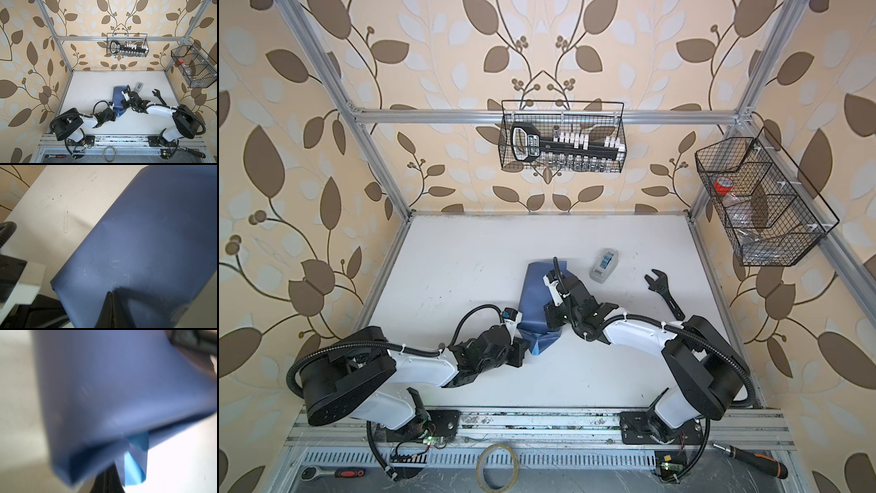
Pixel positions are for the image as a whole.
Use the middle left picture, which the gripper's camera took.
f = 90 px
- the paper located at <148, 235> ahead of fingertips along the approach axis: 31 mm
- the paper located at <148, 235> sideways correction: 40 mm to the right
